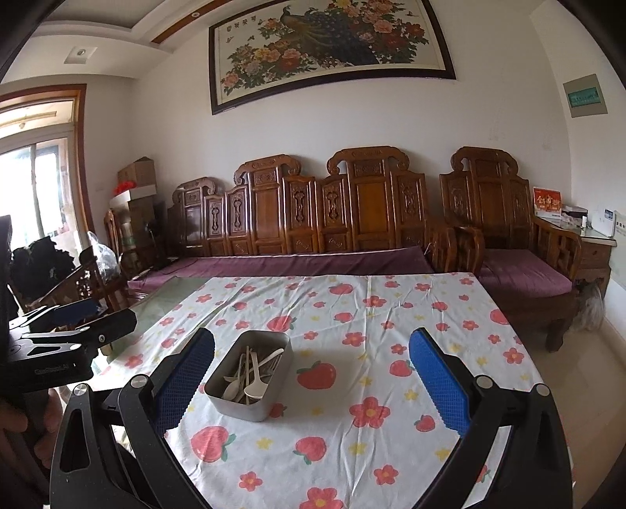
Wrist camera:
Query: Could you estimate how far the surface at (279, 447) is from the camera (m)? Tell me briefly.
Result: I'd estimate 0.30 m.
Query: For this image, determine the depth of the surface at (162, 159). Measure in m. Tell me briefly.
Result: About 1.81 m from the camera.
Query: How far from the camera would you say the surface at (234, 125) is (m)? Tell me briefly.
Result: Its depth is about 1.54 m.
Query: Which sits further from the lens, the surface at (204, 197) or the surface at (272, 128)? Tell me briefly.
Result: the surface at (204, 197)
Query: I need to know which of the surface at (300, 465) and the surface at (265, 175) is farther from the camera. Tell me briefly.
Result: The surface at (265, 175) lies farther out.
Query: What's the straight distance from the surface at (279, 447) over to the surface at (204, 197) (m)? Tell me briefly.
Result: Roughly 1.86 m.
